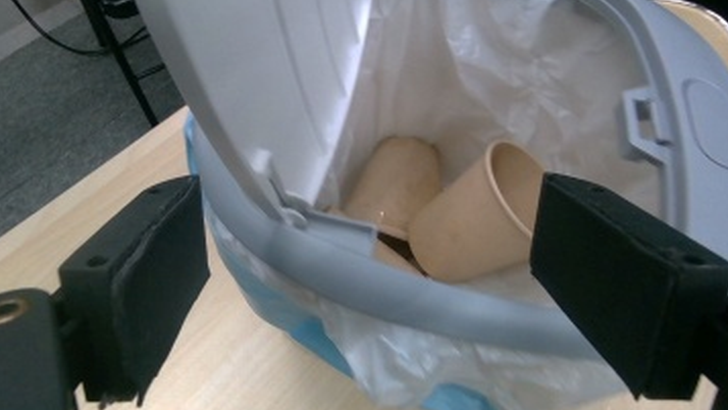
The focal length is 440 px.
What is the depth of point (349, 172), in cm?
33.6
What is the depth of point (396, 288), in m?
0.129
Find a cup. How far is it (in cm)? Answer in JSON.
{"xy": [472, 227], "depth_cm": 25.9}
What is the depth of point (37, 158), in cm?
117.0
